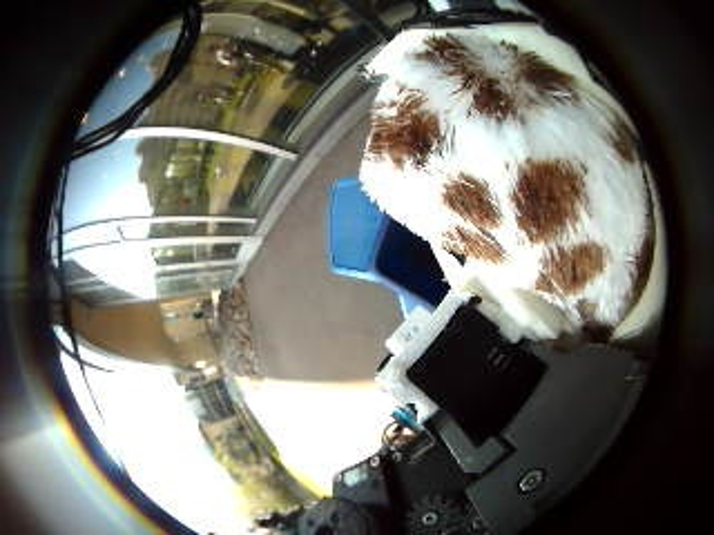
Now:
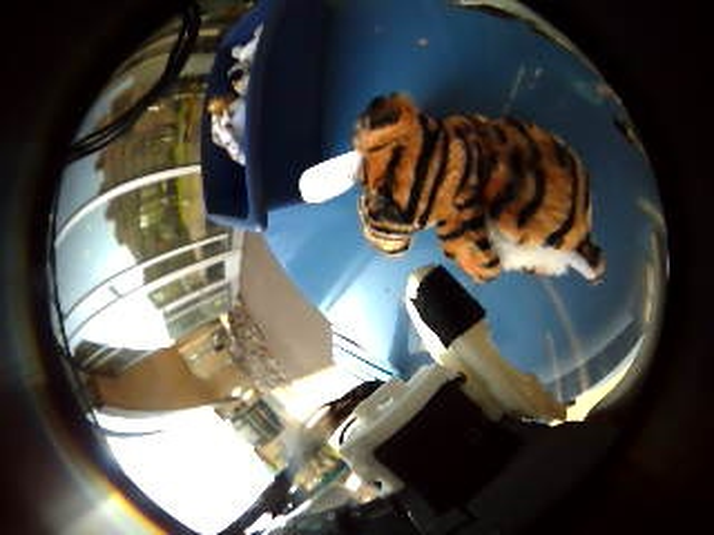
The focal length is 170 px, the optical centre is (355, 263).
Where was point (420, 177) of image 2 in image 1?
moved
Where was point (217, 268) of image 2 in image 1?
[229, 247]
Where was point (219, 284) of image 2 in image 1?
[228, 262]
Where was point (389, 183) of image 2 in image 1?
moved
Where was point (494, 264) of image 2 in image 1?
moved
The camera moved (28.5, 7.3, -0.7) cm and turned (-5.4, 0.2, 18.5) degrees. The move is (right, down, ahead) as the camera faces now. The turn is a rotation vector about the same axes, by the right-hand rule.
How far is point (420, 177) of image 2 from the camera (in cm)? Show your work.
Match in image 1: it moved, so can't triangulate
Depth by eye ≈ 6.8 cm
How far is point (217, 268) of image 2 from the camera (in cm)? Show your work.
Match in image 1: (229, 247)
Lens distortion: too large to triangulate
Depth by eye ≈ 242.9 cm
